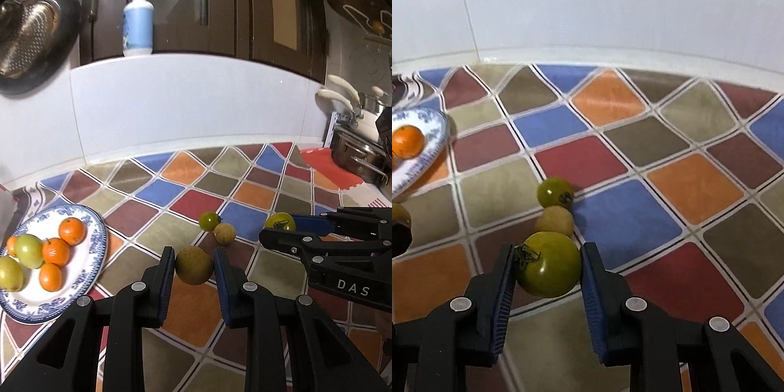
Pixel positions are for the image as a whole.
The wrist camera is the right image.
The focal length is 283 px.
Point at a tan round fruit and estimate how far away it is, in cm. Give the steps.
Pixel: (555, 222)
Endpoints: (538, 217), (574, 223)
Span in the image = √((574 − 538)² + (223 − 217)²) = 36 px
Physical span ≈ 2.5 cm
Depth = focal length × physical span ÷ span in the image = 283 × 2.5 ÷ 36 = 19.7 cm
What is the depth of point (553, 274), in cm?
10.3
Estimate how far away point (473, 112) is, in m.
0.359
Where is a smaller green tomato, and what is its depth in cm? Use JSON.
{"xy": [556, 193], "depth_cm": 20.5}
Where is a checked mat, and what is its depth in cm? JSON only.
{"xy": [680, 180], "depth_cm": 22.5}
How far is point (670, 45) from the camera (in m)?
0.285
